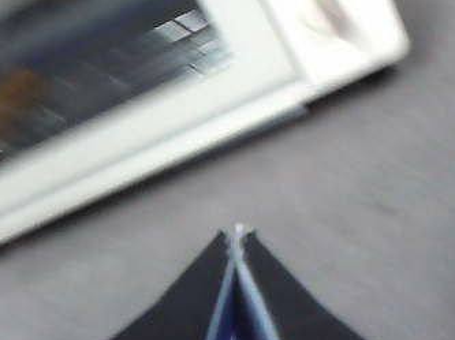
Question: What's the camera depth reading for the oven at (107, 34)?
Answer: about 35.9 cm

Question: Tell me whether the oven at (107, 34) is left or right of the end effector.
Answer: left

